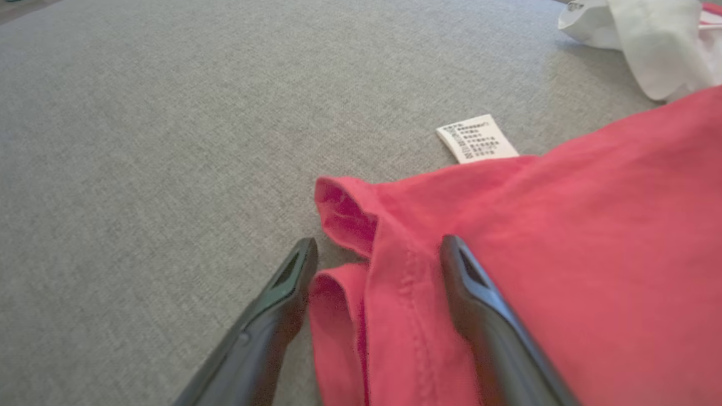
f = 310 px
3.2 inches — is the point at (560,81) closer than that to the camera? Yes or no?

no

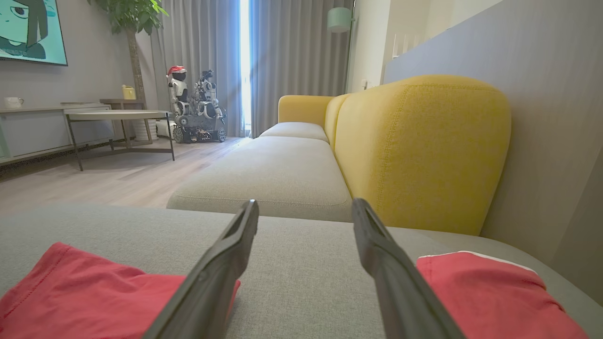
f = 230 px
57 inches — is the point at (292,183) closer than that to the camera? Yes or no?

yes

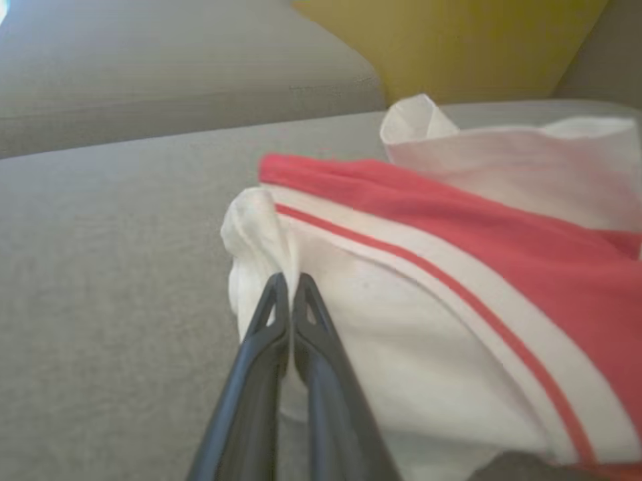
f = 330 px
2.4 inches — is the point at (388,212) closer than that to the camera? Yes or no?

no

